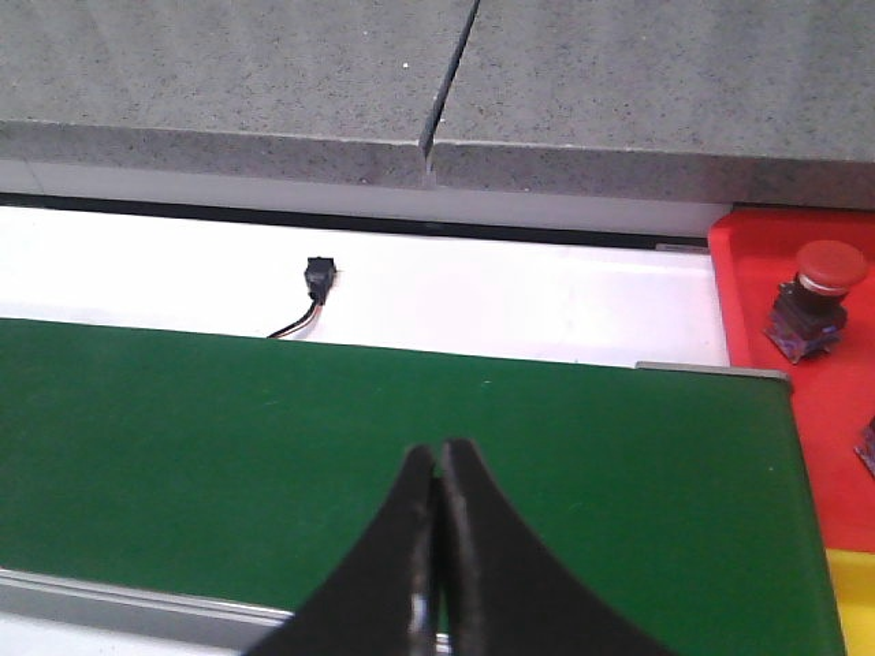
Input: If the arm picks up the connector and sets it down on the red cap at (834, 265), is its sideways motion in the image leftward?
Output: No.
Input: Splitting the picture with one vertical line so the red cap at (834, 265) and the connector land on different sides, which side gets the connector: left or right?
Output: Left.
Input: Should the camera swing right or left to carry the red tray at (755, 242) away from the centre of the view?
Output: Left.
